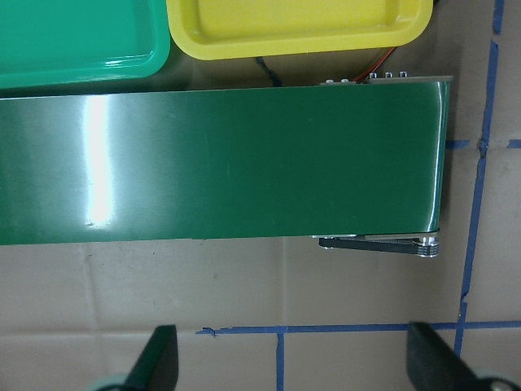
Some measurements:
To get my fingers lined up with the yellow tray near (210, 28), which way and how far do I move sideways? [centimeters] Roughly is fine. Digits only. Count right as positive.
-7
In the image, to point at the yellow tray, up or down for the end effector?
up
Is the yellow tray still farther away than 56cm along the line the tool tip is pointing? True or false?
false
